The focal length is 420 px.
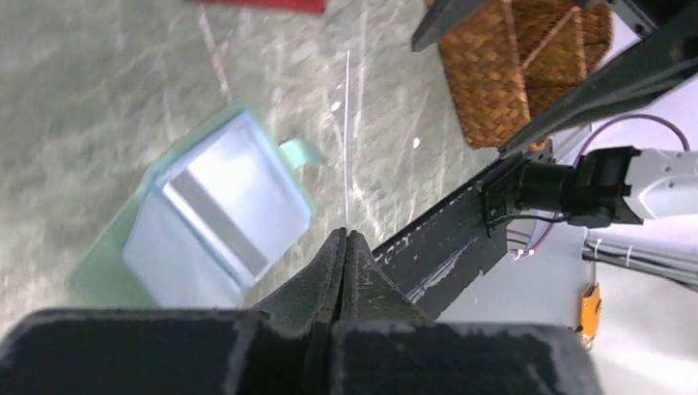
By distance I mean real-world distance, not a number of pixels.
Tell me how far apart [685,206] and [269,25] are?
414mm

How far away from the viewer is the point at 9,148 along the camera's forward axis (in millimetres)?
197

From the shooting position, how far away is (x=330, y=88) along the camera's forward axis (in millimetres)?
320

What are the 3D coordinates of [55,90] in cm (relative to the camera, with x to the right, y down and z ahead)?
(-14.2, -5.2, 20.6)

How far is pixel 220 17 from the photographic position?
255mm

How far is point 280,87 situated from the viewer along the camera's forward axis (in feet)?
0.951

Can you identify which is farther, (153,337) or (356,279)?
(356,279)

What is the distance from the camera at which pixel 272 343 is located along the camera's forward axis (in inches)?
1.62

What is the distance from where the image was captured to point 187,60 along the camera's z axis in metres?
0.246

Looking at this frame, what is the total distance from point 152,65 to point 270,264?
141 millimetres

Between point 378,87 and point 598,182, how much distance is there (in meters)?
0.278

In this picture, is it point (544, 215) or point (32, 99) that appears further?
point (544, 215)

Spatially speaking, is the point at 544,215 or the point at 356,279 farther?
the point at 544,215

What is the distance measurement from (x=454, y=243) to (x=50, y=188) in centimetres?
37.4

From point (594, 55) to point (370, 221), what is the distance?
389 millimetres

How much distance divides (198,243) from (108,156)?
72mm

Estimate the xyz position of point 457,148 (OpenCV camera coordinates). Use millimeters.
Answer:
(118, -54, 448)

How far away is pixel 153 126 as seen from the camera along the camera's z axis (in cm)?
23.8

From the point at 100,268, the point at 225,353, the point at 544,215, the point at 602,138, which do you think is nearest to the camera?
the point at 225,353

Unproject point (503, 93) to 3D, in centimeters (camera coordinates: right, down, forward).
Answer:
(14.5, -9.8, 38.2)

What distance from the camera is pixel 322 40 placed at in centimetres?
30.9

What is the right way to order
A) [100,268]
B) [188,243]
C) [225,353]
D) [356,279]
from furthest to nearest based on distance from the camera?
[188,243], [100,268], [356,279], [225,353]

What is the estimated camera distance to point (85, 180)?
0.220 metres
